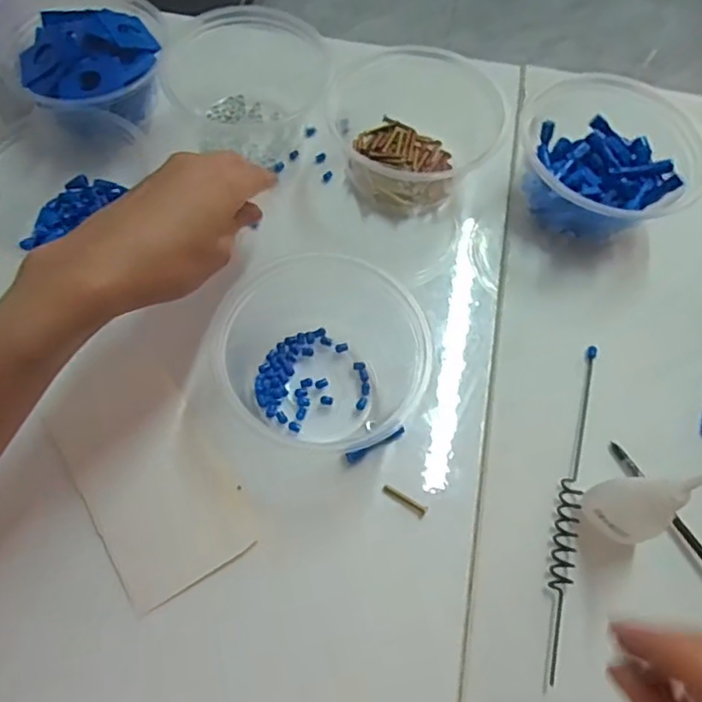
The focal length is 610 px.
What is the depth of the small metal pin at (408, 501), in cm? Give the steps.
Opposite edges: (382, 486), (426, 514)
Real size ≈ 2.9 cm
Size in the image = √((426 - 382)² + (514 - 486)²) = 52 px
Distance from the camera = focal length × real size / size in the image = 610 × 2.9 / 52 = 34.0 cm
